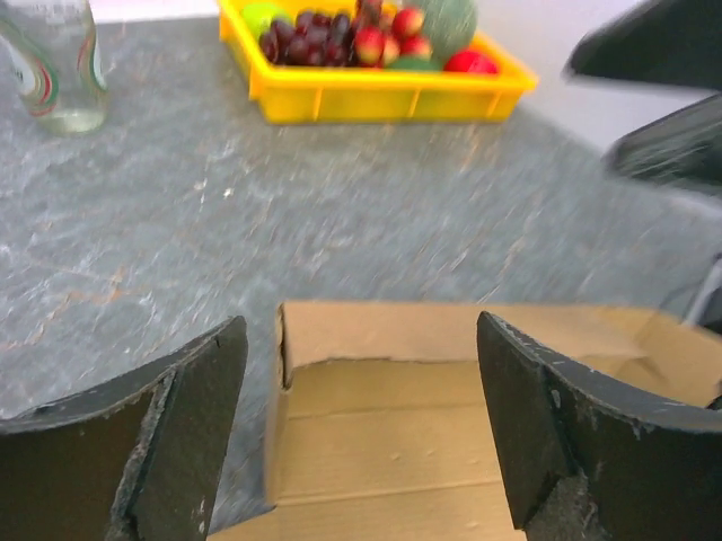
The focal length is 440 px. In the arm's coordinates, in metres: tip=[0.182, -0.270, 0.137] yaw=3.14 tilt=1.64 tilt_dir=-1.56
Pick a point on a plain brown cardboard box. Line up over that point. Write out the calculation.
Plain brown cardboard box: pixel (381, 453)
Where the gripper would land: (315, 471)
Gap right in the picture ≈ 0.038 m
Gap up in the picture ≈ 0.013 m
Picture right, in the arm's axes = (cos(yaw), sin(yaw)) = (cos(3.14), sin(3.14)) = (-1.000, 0.002)
Picture up, in the arm's axes = (-sin(yaw), cos(yaw)) = (-0.002, -1.000)
Move = gap right × picture right + gap up × picture up = 0.038 × (-1.000, 0.002) + 0.013 × (-0.002, -1.000) = (-0.038, -0.013) m
Goal = tip + move = (0.182, -0.270) + (-0.038, -0.013) = (0.144, -0.283) m
Length of the move = √((-0.038)² + (-0.013)²) = 0.040 m
Lined up before moving (within 0.02 m)? 0.040 ≥ 0.02, so no
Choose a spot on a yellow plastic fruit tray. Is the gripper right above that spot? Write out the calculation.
Yellow plastic fruit tray: pixel (291, 95)
Where the gripper would land: (315, 471)
Gap right in the picture ≈ -0.057 m
Gap up in the picture ≈ 0.353 m
Picture right, in the arm's axes = (cos(yaw), sin(yaw)) = (cos(3.14), sin(3.14)) = (-1.000, 0.002)
Picture up, in the arm's axes = (-sin(yaw), cos(yaw)) = (-0.002, -1.000)
Move = gap right × picture right + gap up × picture up = -0.057 × (-1.000, 0.002) + 0.353 × (-0.002, -1.000) = (0.056, -0.353) m
Goal = tip + move = (0.182, -0.270) + (0.056, -0.353) = (0.238, -0.623) m
Length of the move = √(0.056² + (-0.353)²) = 0.357 m
Lined up (within 0.02 m)? 0.357 ≥ 0.02, so no
